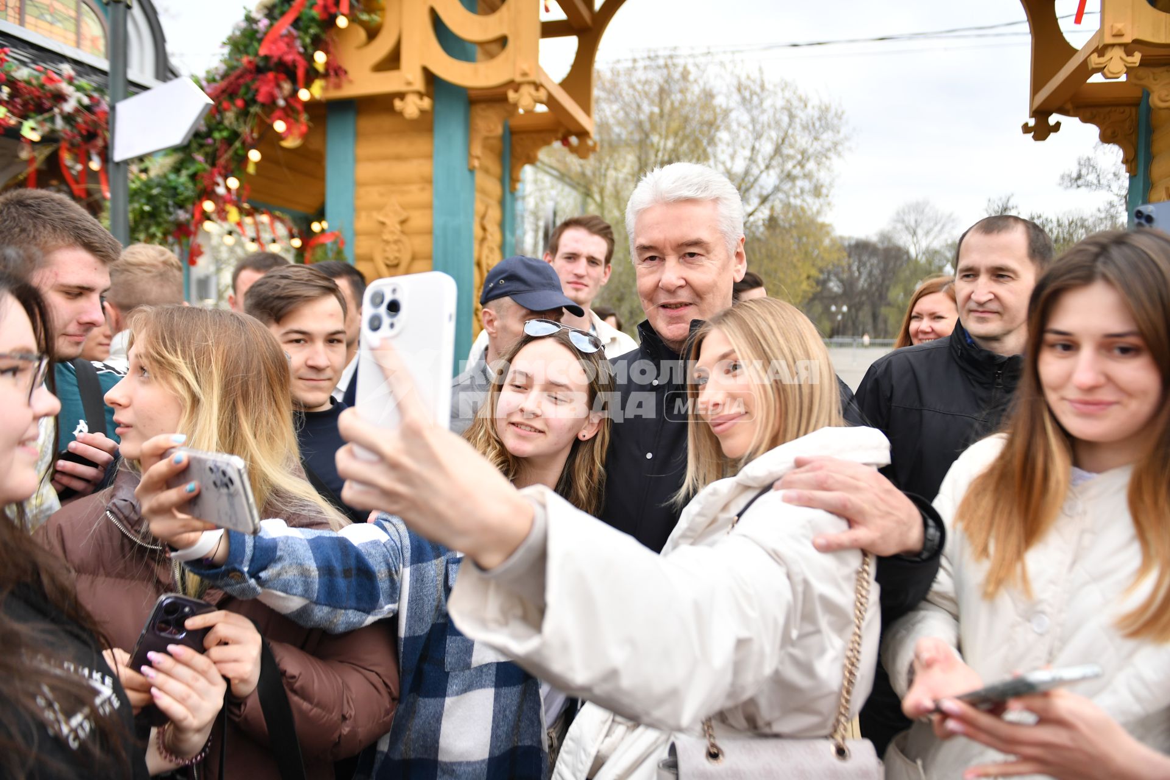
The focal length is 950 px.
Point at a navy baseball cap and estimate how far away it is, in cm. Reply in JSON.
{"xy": [526, 286], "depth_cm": 204.7}
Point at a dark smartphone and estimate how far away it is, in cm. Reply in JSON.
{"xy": [166, 635], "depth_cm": 101.5}
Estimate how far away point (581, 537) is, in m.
0.756
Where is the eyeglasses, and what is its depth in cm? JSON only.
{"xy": [573, 333], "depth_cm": 146.4}
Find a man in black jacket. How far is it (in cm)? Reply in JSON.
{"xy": [955, 384], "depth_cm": 167.5}
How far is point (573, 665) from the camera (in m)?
0.741
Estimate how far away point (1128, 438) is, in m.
1.006
